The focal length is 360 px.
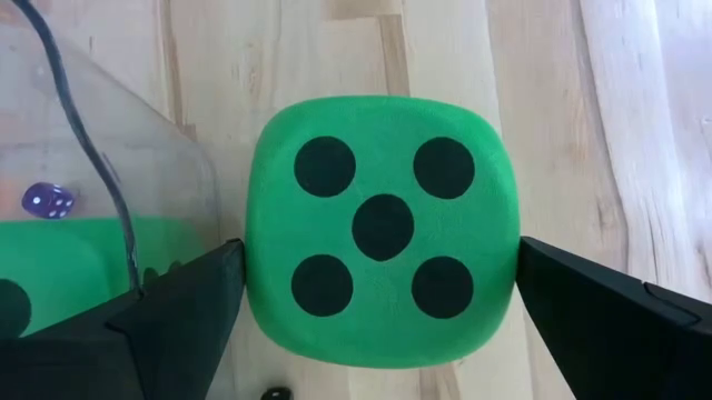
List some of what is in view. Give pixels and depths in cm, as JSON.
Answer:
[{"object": "green die", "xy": [383, 229], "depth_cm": 9.9}]

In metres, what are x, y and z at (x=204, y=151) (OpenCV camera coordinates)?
(-0.074, -0.024, 0.180)

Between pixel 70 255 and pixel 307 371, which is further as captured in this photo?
pixel 307 371

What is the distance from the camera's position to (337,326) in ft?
0.322

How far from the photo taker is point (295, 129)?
0.333 feet

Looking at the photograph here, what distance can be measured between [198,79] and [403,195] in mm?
137

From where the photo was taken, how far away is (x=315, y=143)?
10.0 centimetres

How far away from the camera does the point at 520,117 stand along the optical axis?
18.2cm

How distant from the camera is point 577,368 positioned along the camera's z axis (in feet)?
0.269

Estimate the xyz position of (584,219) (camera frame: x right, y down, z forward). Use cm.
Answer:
(11.6, 1.0, 17.9)

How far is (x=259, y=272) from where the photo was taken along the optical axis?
10.0 centimetres

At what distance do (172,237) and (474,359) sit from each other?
0.484ft

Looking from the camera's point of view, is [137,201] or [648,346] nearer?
[648,346]

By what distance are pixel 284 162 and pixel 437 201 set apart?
1.71 inches

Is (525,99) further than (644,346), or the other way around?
(525,99)

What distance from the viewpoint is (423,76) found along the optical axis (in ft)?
0.602

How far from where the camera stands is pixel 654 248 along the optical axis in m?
0.179

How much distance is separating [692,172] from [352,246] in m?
0.192
